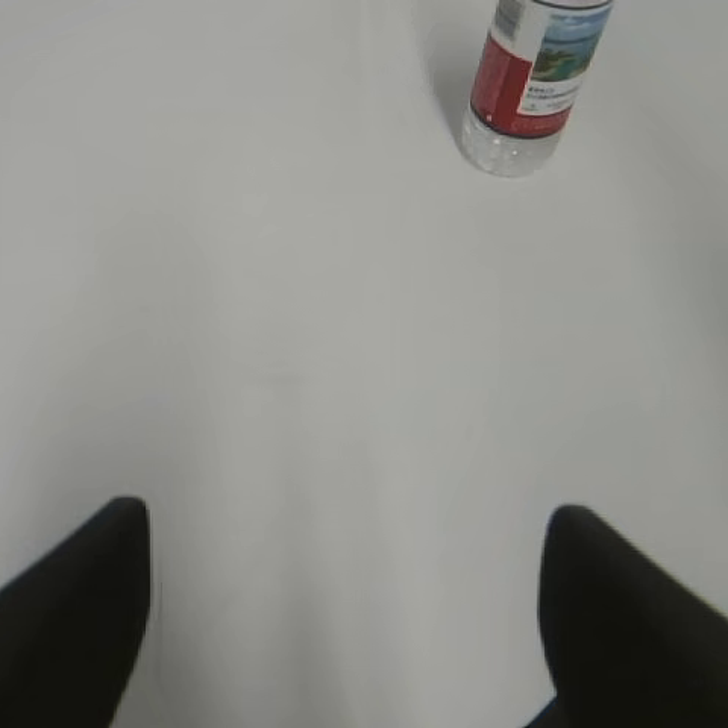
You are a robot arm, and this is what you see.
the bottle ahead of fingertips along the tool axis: 33.6 centimeters
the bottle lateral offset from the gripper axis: 10.3 centimeters right
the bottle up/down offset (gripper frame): 7.8 centimeters up
